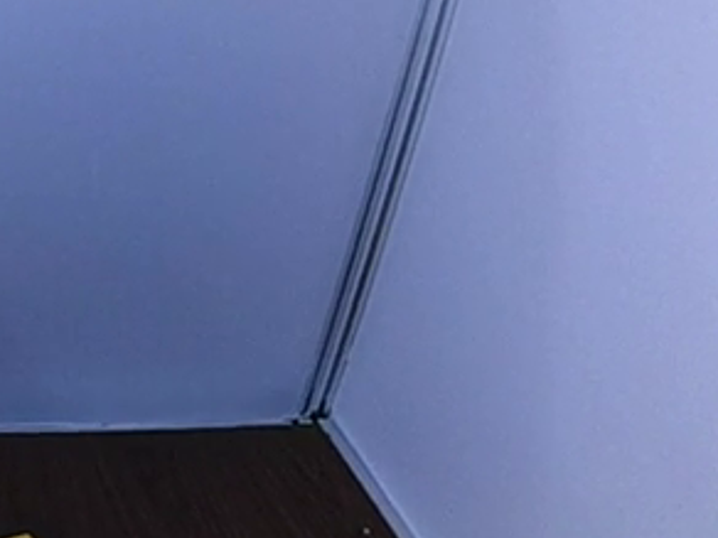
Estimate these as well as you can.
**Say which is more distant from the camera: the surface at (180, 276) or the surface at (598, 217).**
The surface at (180, 276) is farther.

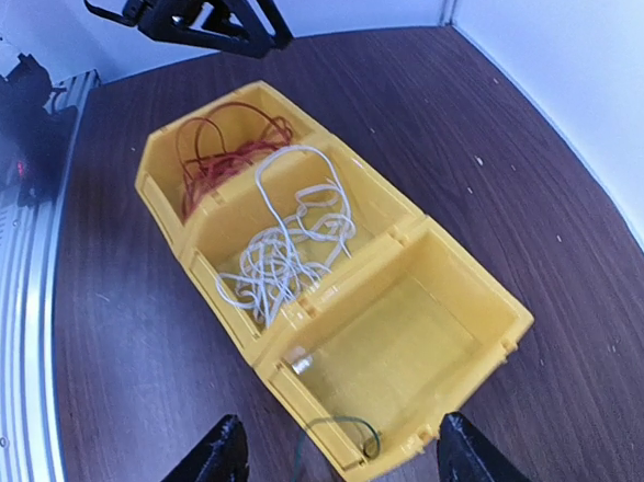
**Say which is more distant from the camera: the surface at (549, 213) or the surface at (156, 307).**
The surface at (549, 213) is farther.

